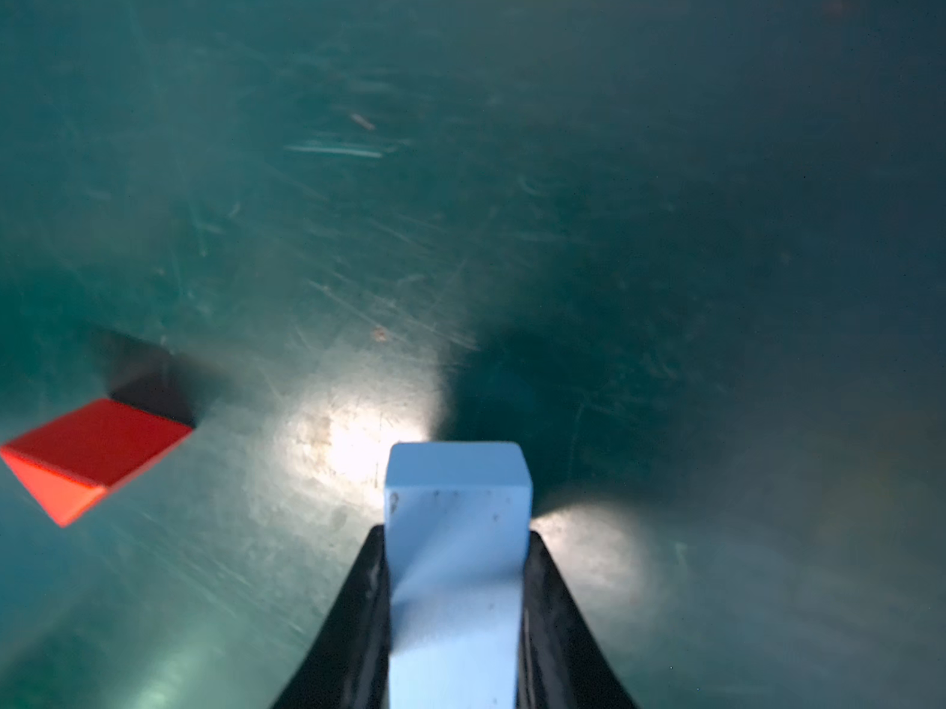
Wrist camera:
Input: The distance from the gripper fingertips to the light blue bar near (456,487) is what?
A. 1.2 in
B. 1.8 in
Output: A. 1.2 in
